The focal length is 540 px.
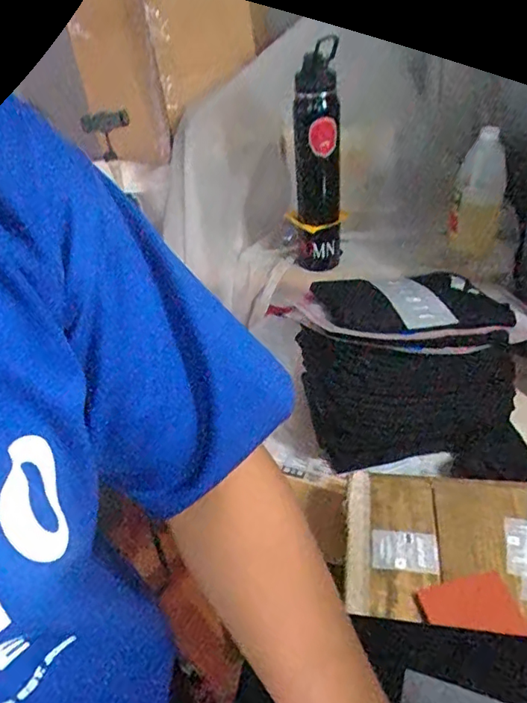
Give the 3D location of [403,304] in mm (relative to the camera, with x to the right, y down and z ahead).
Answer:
(213, -71, 814)

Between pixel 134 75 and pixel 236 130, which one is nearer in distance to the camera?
pixel 236 130

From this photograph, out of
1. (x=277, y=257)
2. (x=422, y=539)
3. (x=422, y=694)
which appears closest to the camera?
(x=422, y=694)

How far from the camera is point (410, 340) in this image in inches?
29.54

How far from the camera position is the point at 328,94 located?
0.92 meters

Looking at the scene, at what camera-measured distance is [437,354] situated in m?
0.76

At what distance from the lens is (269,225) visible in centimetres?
113.9

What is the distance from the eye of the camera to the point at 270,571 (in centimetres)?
33.5

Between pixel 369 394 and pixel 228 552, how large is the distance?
49.5cm

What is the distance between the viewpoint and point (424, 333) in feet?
2.54

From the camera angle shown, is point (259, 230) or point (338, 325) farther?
point (259, 230)

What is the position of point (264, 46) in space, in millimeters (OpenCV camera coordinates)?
(2, -539, 946)

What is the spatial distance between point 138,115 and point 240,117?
346 millimetres

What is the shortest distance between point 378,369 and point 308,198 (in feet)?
1.45

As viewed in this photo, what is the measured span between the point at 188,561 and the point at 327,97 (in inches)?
32.29

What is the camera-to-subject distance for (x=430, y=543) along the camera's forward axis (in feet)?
2.09

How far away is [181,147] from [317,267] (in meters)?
0.41

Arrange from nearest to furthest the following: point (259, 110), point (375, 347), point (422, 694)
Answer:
point (422, 694) → point (375, 347) → point (259, 110)

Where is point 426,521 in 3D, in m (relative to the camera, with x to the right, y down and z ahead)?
(0.207, 0.216, 0.680)

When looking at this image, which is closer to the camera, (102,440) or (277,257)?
(102,440)

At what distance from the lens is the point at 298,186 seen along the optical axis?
41.45 inches

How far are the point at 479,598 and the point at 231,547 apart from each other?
376 mm

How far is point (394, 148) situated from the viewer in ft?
3.86
